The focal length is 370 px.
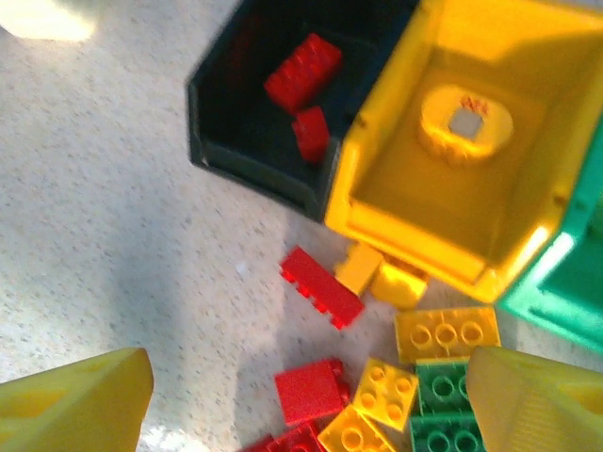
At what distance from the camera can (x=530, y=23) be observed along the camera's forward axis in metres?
0.233

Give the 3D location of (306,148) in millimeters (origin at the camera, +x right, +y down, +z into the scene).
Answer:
(3, -61, 278)

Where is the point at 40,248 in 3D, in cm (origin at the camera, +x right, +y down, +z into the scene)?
(-23.7, 1.7, 32.9)

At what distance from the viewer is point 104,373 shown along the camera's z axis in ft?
0.245

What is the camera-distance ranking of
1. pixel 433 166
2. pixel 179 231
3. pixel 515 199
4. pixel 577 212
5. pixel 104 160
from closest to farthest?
1. pixel 577 212
2. pixel 515 199
3. pixel 433 166
4. pixel 179 231
5. pixel 104 160

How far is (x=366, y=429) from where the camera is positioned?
0.234 meters

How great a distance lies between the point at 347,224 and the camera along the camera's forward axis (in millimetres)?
250

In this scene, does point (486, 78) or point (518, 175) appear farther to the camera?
point (486, 78)

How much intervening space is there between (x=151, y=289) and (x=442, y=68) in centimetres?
30.0

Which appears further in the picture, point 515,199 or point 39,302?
point 39,302

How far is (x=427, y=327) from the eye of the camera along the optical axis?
0.794ft

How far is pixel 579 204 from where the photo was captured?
189 mm

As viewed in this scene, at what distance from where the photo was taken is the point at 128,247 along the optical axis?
31.5 centimetres

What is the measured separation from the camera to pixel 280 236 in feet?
0.969

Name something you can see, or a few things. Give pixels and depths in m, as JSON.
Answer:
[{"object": "green bin", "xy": [565, 293], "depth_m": 0.210}]

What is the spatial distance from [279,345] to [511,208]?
19.2 cm

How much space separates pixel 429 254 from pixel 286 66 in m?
0.190

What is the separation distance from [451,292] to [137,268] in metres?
0.251
